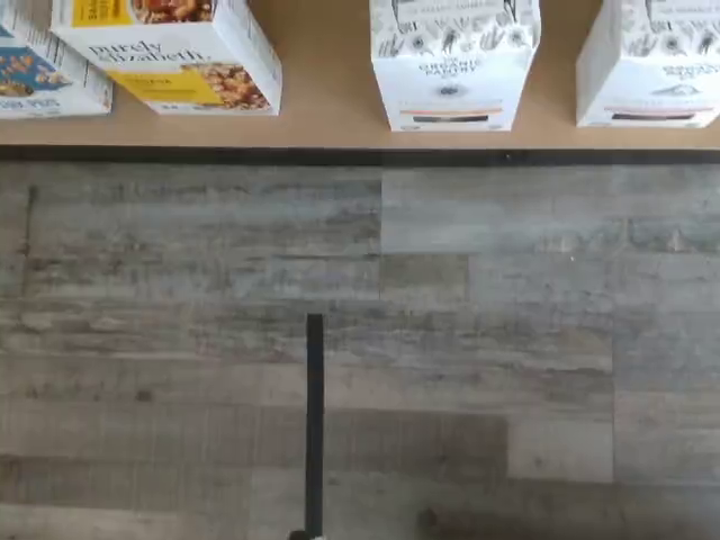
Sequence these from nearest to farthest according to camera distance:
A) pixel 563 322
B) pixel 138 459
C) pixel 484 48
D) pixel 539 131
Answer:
pixel 484 48
pixel 539 131
pixel 563 322
pixel 138 459

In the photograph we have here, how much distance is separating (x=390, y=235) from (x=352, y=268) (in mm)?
56

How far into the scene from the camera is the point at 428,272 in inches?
29.31

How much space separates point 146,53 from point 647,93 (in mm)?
412

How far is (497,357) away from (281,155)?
1.077 feet

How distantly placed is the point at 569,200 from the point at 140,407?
53.0 cm

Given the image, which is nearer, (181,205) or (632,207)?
(632,207)

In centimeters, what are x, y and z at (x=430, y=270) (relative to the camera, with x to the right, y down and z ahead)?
(6.7, -1.3, 74.4)

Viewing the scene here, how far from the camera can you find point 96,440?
0.78 meters

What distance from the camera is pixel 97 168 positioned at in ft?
2.64

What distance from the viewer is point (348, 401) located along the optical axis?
74.4 cm

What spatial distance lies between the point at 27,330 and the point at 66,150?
0.711 feet

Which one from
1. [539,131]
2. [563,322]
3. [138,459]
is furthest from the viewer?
[138,459]

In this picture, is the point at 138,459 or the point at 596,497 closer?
the point at 596,497

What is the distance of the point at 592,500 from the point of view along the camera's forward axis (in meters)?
0.70

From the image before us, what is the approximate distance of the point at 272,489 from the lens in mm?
745

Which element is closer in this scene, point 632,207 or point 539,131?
point 539,131

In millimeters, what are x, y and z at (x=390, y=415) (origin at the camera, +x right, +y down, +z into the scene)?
(23, 145, 737)

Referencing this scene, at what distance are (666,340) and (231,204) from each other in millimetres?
495

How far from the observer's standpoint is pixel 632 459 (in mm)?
700

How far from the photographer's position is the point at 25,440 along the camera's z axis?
2.586 feet

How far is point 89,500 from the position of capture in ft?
2.53

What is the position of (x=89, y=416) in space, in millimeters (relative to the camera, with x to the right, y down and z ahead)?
(-320, 153, 780)
